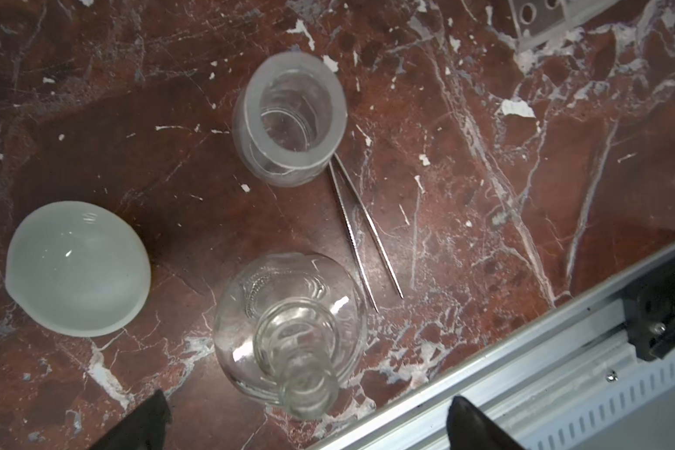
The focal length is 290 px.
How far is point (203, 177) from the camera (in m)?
0.171
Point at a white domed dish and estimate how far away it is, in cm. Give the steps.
Position in the image: (78, 263)
Opposite edges: (57, 331), (99, 206)
Span in pixels = √((99 - 57)² + (331 - 206)²) = 132 px
Physical span ≈ 6.6 cm
Distance = focal length × physical span / span in pixels = 290 × 6.6 / 132 = 14.5 cm
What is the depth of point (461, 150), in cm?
19.7
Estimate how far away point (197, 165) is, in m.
0.170
